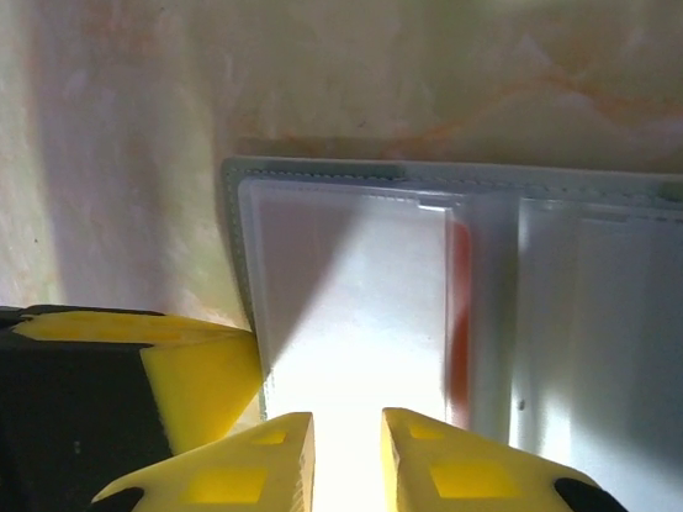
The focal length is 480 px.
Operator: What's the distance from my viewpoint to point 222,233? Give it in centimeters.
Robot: About 15 cm.
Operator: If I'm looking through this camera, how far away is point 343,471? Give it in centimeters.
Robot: About 13 cm.
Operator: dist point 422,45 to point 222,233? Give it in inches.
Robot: About 3 in.
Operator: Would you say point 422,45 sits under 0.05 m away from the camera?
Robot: No.
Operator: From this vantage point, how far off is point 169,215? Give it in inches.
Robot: About 7 in.
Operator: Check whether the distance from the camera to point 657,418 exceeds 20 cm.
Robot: No.
